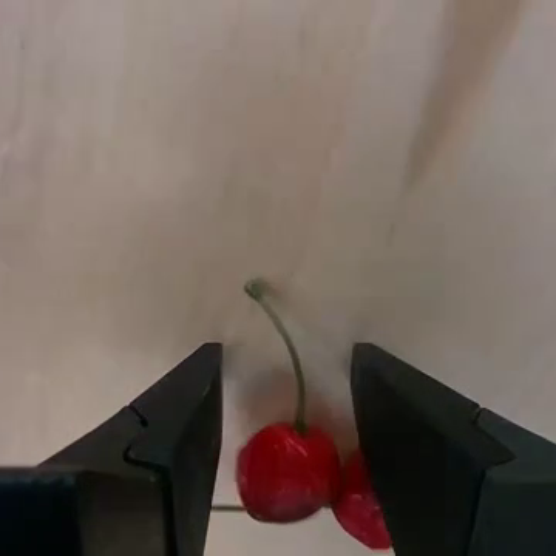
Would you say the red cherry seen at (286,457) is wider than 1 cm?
Yes.
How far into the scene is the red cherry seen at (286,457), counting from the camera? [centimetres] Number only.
10.2
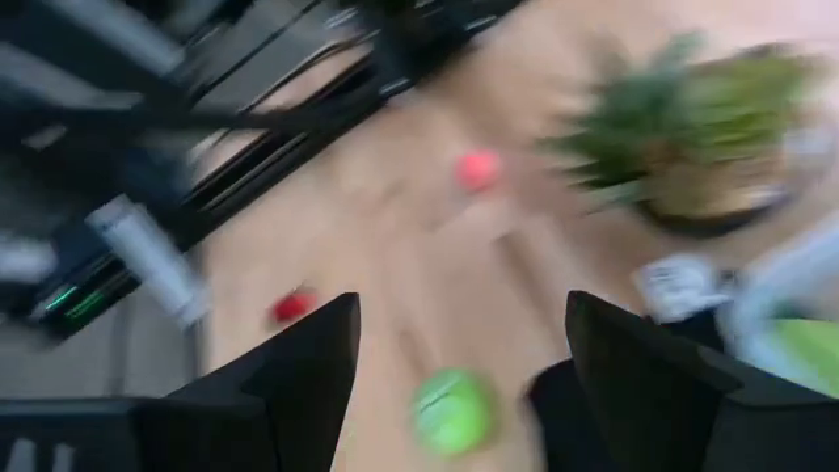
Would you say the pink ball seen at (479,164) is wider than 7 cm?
No.
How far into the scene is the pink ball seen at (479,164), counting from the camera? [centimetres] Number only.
35.2
